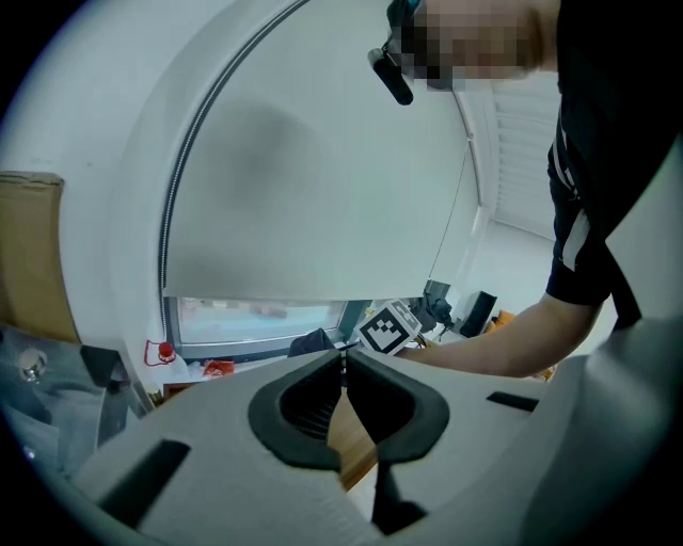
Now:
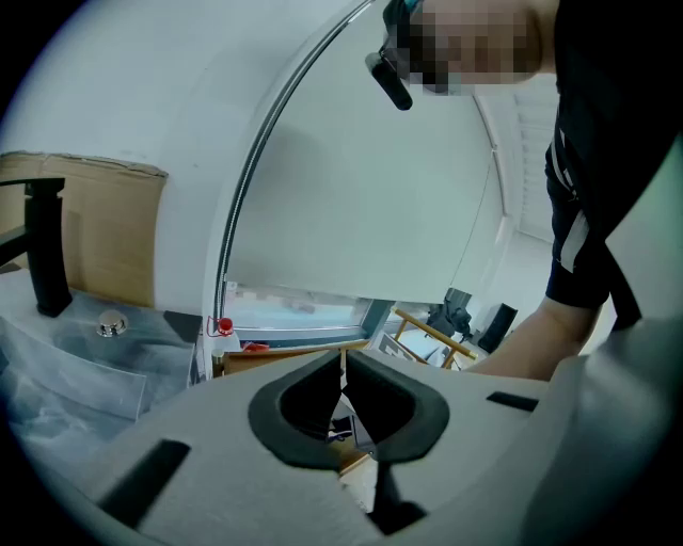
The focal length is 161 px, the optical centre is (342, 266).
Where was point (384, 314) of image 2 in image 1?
[361, 314]
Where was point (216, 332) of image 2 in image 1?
[157, 359]
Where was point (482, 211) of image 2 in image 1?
[459, 201]
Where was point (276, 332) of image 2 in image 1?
[242, 344]
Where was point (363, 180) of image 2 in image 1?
[324, 165]
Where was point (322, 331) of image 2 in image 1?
[295, 338]
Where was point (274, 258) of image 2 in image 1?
[220, 264]
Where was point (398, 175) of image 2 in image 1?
[367, 160]
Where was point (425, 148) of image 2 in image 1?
[397, 132]
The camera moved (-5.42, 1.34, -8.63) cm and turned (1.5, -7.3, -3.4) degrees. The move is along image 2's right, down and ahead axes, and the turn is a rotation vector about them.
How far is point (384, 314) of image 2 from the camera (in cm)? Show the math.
In image 1: (361, 314)
Lens distortion: small
Without the rotation = (361, 314) rotated by (-1.5, 7.3, 3.4) degrees = (379, 321)
Disparity in y = 321 - 314 = 7 px, too small to triangulate
Depth by eye: about 101.4 cm
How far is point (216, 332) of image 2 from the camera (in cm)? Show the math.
In image 1: (157, 359)
Lens distortion: too large to triangulate
Depth by eye: about 30.7 cm
